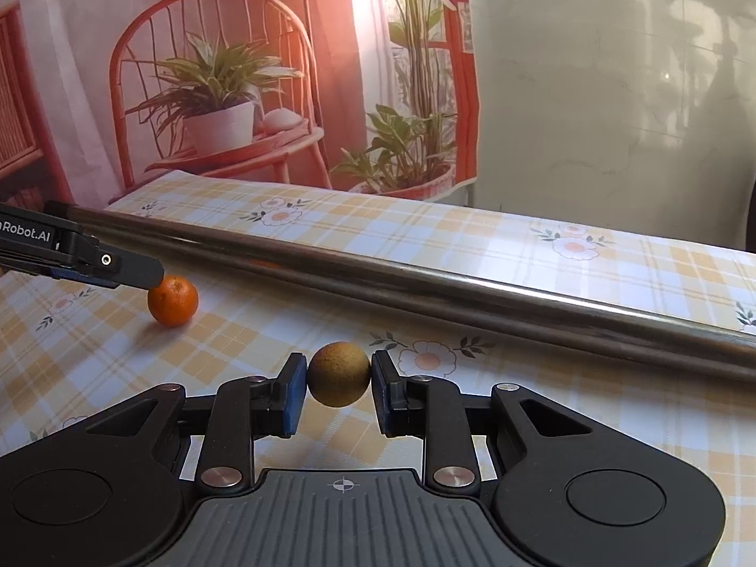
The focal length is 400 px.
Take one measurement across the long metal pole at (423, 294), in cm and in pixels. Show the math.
Physical span ≈ 2.6 cm
Edges: (420, 314), (429, 269)
Apparent span = √((429 − 420)² + (314 − 269)²) = 46 px
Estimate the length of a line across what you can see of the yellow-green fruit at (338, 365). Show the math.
Physical span ≈ 2.2 cm
Edges: (338, 342), (338, 407)
Apparent span = 407 − 342 = 65 px
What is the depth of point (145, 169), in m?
0.667
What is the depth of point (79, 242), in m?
0.154
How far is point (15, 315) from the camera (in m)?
0.298
